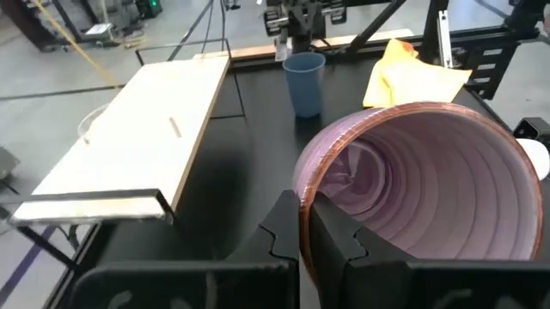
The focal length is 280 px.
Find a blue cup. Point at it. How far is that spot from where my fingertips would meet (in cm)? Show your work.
Where the fingertips would meet: pixel (302, 205), depth ≈ 11.0 cm
Blue cup: pixel (298, 64), depth ≈ 60.2 cm
Forward = object depth − fingertip depth = 60.2 − 11.0 = 49.2 cm
Right of the fingertips ≈ 3.6 cm
Down from the fingertips ≈ -22.0 cm
Total distance = √(forward² + right² + down²) = √(49.2² + 3.6² + (-22.0)²) = 54.0 cm
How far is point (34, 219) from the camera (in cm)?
31.0
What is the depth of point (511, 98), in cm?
183.5
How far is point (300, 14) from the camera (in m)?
0.586
